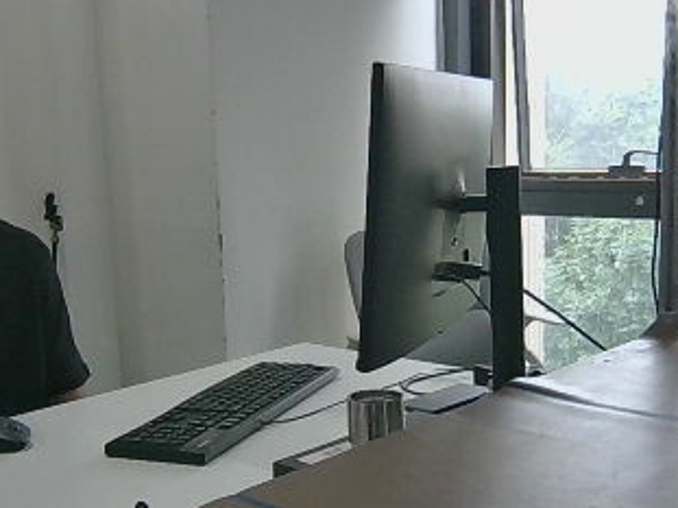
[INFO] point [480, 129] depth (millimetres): 1383
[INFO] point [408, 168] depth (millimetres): 1113
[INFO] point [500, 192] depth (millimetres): 1233
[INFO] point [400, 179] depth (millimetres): 1086
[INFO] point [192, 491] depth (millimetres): 1101
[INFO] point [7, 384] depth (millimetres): 1504
